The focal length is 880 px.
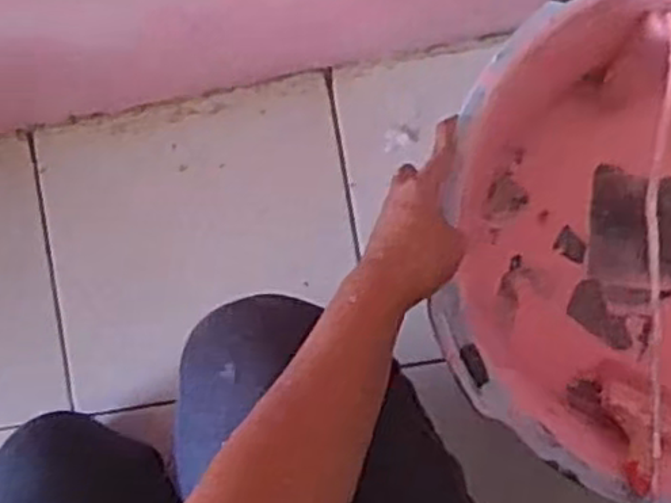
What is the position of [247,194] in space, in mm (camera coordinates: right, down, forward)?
(-89, -56, 873)

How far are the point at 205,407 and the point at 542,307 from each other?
0.394m

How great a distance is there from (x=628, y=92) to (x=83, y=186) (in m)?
0.521

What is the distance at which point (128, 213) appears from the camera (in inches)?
34.22

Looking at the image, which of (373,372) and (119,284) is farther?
(119,284)

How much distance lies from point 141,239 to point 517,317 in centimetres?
37.0

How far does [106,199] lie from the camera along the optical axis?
0.871m

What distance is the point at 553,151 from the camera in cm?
84.7

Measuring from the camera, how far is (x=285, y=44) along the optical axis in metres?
0.990

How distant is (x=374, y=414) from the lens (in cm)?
52.9

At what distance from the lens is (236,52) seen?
942mm

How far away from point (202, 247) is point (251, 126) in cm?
12.8

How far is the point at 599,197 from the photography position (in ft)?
2.801

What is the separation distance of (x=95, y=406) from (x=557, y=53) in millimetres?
545

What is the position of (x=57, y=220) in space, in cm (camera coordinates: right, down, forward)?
(-27.9, -3.1, 86.4)

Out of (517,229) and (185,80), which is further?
(185,80)

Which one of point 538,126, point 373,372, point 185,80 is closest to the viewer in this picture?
point 373,372

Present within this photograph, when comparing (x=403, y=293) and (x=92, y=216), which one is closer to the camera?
(x=403, y=293)

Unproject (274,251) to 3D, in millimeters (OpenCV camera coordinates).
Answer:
(-62, 1, 867)

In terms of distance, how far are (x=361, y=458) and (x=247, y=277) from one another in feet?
1.289

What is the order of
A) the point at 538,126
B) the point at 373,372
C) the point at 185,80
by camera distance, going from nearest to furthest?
the point at 373,372
the point at 538,126
the point at 185,80

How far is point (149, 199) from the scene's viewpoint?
869 millimetres

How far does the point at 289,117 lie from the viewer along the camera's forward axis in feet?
2.863
